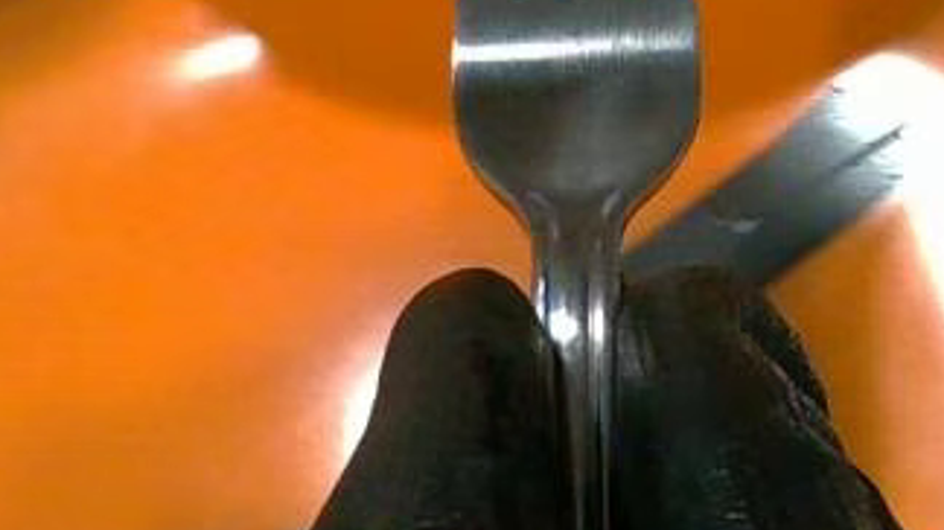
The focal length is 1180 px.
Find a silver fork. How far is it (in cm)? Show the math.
Pixel: (572, 68)
Endpoints: (455, 99), (696, 84)
Size in pixels = sqrt((696 - 455)**2 + (99 - 84)**2) = 241 px
True size ~ 2.3 cm
Distance from the camera = focal length * true size / size in pixels = 1180 * 2.3 / 241 = 11.3 cm
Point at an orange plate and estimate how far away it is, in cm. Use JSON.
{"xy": [33, 345], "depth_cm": 17.8}
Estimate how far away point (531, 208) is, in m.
0.106
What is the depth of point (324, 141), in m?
0.181
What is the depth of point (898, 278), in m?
0.138
